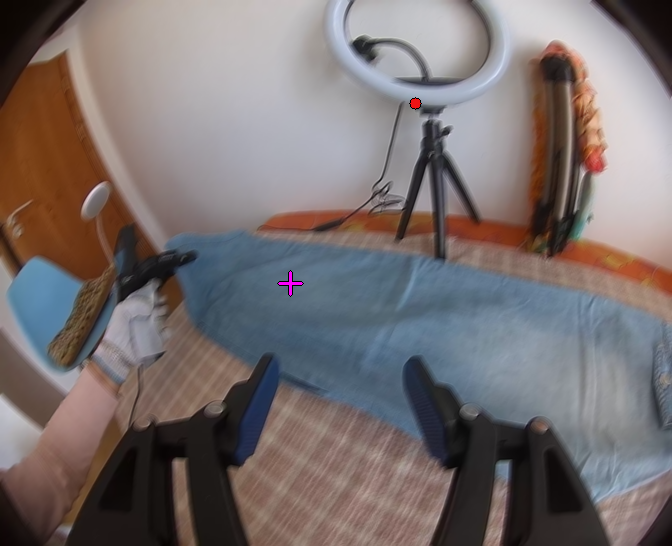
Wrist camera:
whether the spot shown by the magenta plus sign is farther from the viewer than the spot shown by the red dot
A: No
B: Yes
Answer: B
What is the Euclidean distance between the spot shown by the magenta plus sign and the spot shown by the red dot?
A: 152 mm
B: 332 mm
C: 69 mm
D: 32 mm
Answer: B
